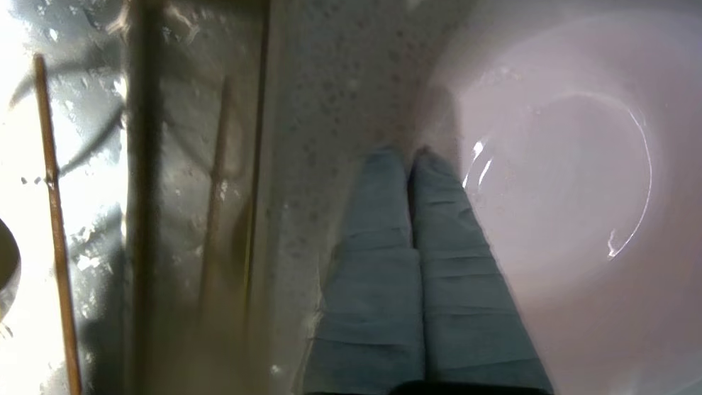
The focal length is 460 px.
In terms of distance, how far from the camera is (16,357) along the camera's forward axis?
0.306m

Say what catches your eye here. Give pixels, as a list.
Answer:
- chopstick (57,245)
- pink bowl (613,216)

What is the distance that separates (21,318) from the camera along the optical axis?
30.6 cm

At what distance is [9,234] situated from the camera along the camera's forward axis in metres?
0.296

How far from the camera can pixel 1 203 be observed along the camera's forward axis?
11.48 inches
